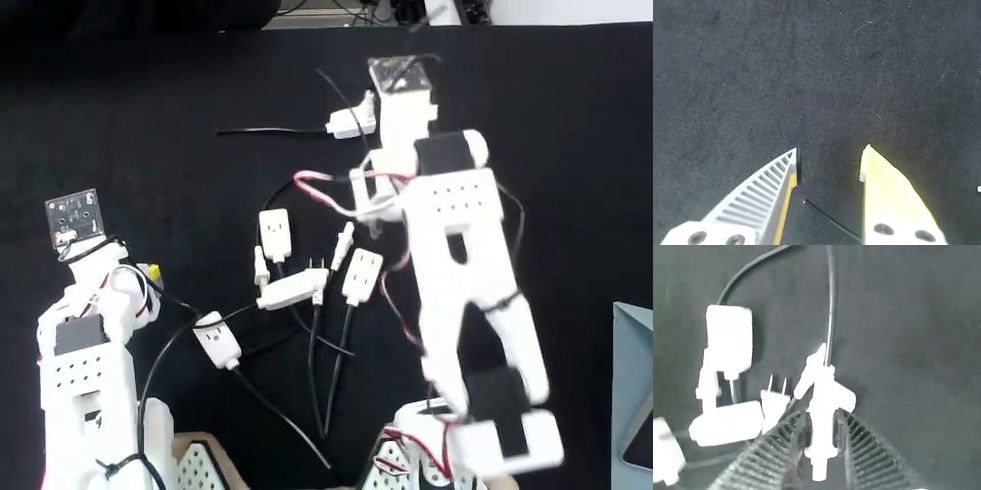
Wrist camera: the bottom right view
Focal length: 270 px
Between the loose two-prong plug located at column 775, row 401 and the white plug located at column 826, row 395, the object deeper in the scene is the loose two-prong plug.
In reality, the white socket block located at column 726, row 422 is 3.0 cm wide.
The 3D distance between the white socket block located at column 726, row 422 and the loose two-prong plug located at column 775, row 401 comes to 4.1 cm.
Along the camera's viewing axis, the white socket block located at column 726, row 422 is 20.8 cm out.
